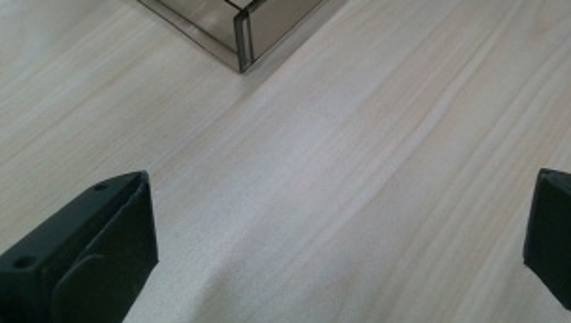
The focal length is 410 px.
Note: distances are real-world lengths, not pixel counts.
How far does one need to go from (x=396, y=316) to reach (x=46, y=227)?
0.341ft

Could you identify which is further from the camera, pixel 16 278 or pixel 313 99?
pixel 313 99

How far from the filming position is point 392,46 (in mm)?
177

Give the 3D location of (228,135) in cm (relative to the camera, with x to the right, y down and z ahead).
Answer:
(-2.2, -1.0, 15.9)

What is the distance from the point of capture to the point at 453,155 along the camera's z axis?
0.503 feet

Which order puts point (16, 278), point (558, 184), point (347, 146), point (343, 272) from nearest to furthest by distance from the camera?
point (16, 278)
point (558, 184)
point (343, 272)
point (347, 146)

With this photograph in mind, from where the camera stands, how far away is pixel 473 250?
13.8 centimetres

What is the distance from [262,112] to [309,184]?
0.117 feet

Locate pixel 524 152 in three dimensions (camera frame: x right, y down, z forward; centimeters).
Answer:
(9.2, -0.4, 15.4)

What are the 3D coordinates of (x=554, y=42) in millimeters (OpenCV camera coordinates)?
(121, -53, 178)

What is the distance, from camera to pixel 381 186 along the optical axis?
0.487 ft

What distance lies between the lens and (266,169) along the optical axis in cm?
15.2

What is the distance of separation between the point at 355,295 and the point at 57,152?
0.121 m

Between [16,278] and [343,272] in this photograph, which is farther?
[343,272]

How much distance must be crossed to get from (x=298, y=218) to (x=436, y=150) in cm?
5.9

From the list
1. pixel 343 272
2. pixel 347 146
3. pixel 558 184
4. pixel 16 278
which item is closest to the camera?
pixel 16 278

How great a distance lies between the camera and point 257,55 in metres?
0.172

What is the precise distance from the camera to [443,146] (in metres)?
0.155

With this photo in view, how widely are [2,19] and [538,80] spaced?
0.773 feet

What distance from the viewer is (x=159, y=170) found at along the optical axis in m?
0.153

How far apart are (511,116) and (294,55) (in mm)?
92

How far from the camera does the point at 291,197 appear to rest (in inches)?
5.80

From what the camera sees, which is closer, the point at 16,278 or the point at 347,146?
the point at 16,278
